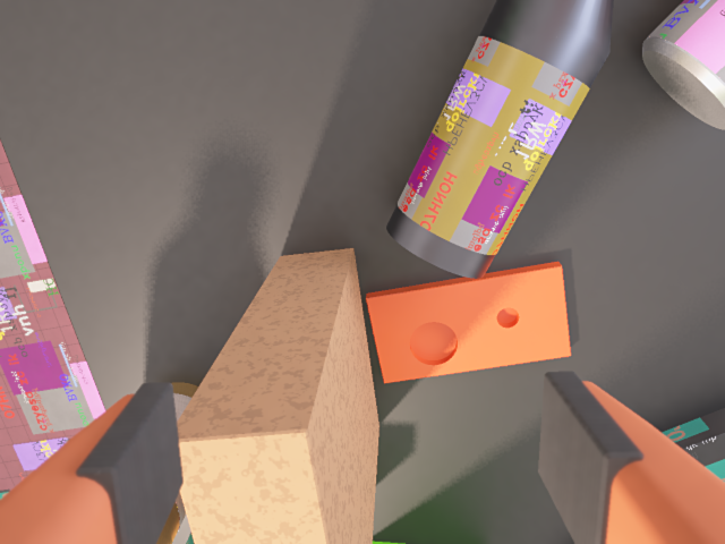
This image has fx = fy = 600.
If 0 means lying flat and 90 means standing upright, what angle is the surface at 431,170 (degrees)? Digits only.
54

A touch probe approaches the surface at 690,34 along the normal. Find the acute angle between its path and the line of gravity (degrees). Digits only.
51

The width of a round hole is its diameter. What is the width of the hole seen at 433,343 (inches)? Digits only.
1.2

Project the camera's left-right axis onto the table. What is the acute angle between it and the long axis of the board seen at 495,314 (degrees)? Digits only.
11

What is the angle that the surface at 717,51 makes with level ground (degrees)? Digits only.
25

